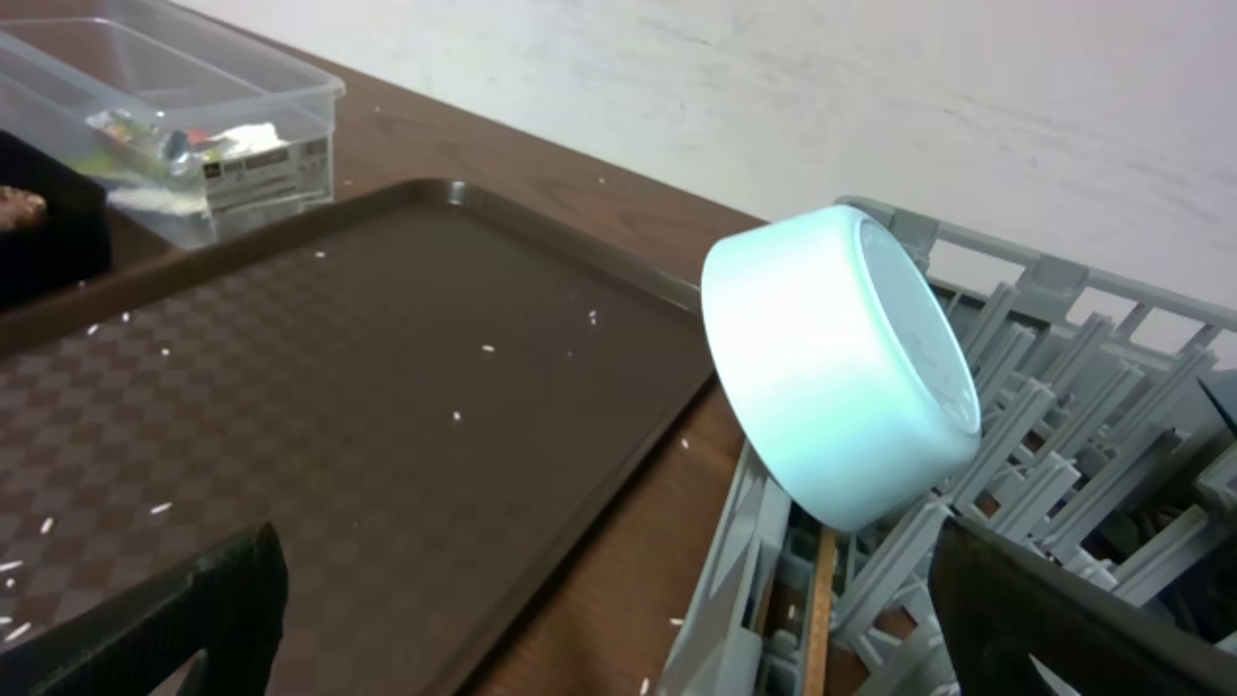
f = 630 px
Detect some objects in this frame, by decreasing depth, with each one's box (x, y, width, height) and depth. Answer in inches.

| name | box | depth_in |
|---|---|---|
| gray dish rack | [655, 197, 582, 499] | 14.5 |
| black object | [0, 131, 112, 176] | 14.3 |
| clear plastic container | [0, 2, 344, 245] | 14.0 |
| brown tray | [0, 182, 711, 512] | 13.4 |
| light blue bowl | [702, 207, 278, 325] | 7.1 |

